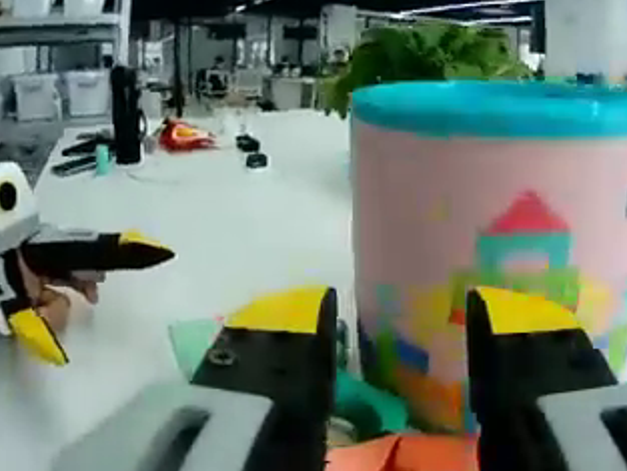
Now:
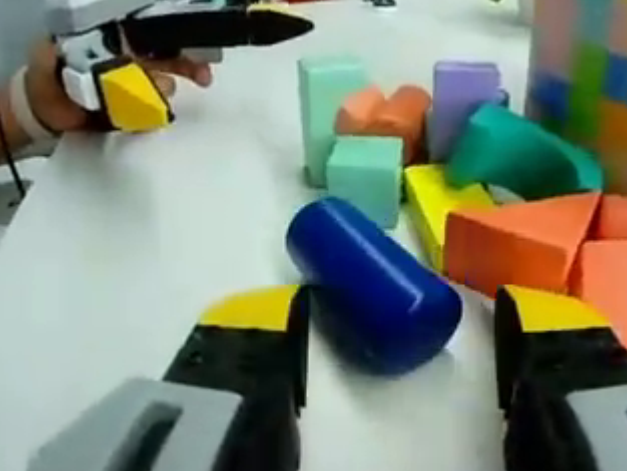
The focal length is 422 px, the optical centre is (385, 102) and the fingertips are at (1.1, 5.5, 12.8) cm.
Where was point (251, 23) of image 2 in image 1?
[125, 250]
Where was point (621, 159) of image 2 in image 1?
[421, 402]
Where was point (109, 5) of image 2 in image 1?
[5, 236]
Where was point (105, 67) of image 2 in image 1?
[11, 306]
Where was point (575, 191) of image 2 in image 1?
[380, 434]
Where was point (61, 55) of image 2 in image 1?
out of view
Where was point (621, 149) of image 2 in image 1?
[419, 397]
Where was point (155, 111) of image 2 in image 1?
[54, 355]
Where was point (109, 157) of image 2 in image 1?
[24, 370]
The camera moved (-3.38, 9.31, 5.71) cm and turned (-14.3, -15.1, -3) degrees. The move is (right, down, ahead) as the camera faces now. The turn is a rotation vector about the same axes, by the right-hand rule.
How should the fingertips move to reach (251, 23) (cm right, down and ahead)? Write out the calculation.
Match in image 1: (125, 250)
Lens distortion: too large to triangulate
Estimated depth ~ 28.4 cm
Right of the camera ~ -9.5 cm
Down from the camera ~ -5.6 cm
From the fingertips = (right, down, depth) - fingertips = (-9.5, -5.6, 28.4) - (1.1, 5.5, 12.8) = (-10.6, -11.1, 15.6) cm
Would closing now pinch that exact spot? no
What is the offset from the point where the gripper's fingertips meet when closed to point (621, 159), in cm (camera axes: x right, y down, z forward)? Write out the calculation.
Match in image 1: (421, 402)
Lens distortion: too large to triangulate
Estimated depth ~ 15.5 cm
Right of the camera ~ 9.9 cm
Down from the camera ~ 2.4 cm
From the fingertips = (right, down, depth) - fingertips = (9.9, 2.4, 15.5) - (1.1, 5.5, 12.8) = (8.8, -3.1, 2.7) cm
Would closing now pinch that exact spot? no
